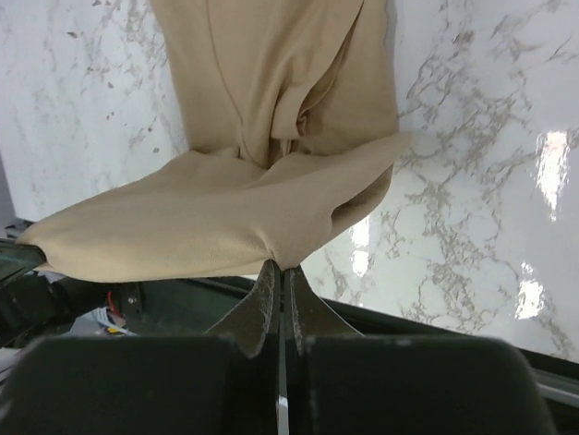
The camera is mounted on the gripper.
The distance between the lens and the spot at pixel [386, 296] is 33 cm.
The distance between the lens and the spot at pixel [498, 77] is 24 cm.
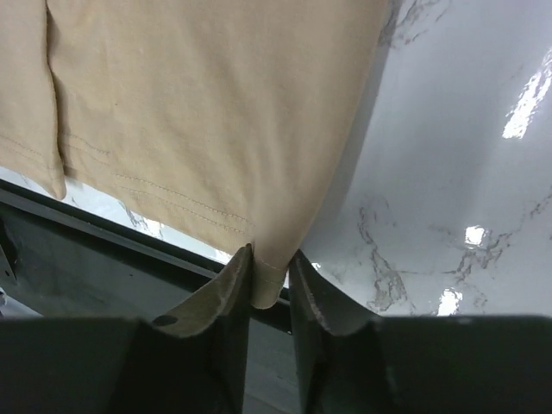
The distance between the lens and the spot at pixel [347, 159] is 12 cm.
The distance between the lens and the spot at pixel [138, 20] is 13 cm.
